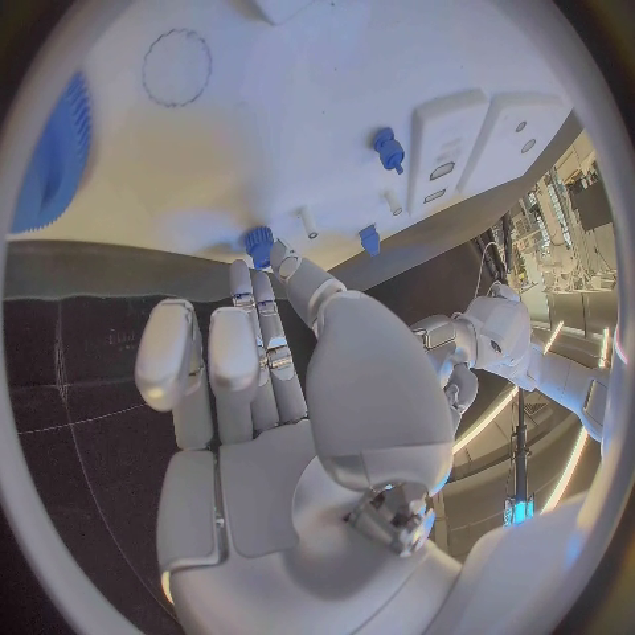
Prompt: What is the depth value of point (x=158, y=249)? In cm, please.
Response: 9.0cm

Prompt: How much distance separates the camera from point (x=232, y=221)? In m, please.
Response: 0.105m

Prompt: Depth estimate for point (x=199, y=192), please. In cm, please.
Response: 7.3cm

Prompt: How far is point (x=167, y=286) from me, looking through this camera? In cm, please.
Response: 13.4cm

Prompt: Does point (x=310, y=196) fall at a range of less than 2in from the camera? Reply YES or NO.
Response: NO

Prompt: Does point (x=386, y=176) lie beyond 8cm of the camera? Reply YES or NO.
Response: YES

